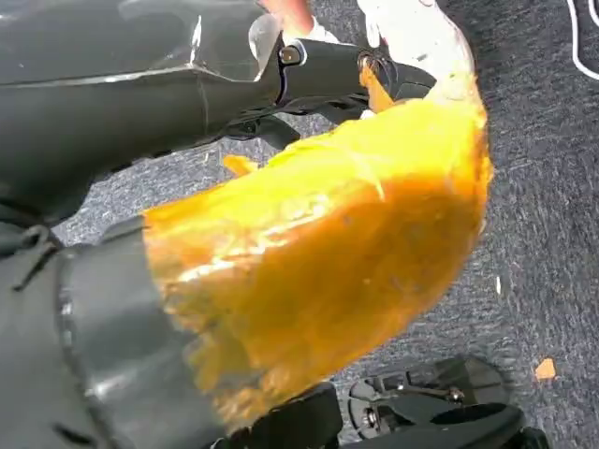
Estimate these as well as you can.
* **distance from camera to point column 533, row 315:** 0.549 m.
* **depth margin point column 495, row 137 over point column 551, row 305:** 0.090 m.
* **point column 549, row 224 camera distance:** 0.565 m.
* **Distance (point column 484, row 280, point column 562, row 53):** 0.389 m.
* **straight-line distance point column 579, row 79 to point column 549, row 224:** 0.239 m.
